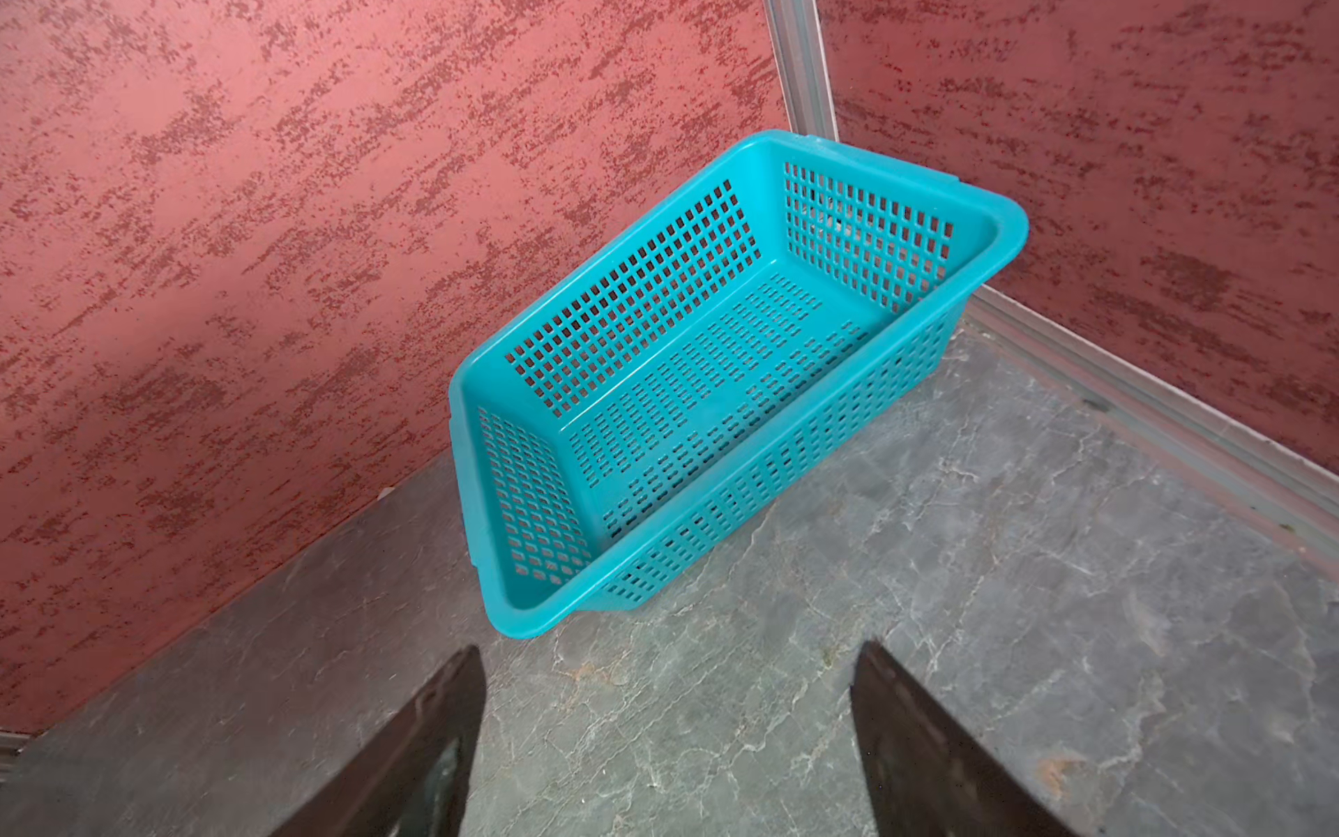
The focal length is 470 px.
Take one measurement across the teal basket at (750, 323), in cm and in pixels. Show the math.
Physical size ≈ 35.6 cm
Opposite edges: (469, 549), (939, 173)
Size in the image = √((939 − 469)² + (549 − 173)²) = 602 px
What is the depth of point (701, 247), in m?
0.441
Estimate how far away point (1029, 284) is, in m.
0.370
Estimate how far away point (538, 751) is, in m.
0.308
